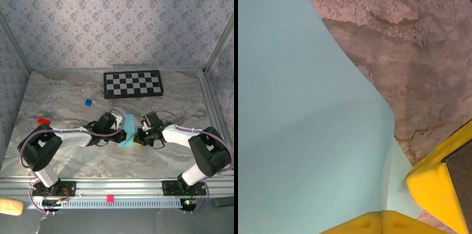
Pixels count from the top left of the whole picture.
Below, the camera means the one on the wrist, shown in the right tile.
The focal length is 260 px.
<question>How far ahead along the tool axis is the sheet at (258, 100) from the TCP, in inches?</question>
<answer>1.7 in</answer>
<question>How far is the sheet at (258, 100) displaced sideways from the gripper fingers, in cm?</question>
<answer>5.5 cm left</answer>
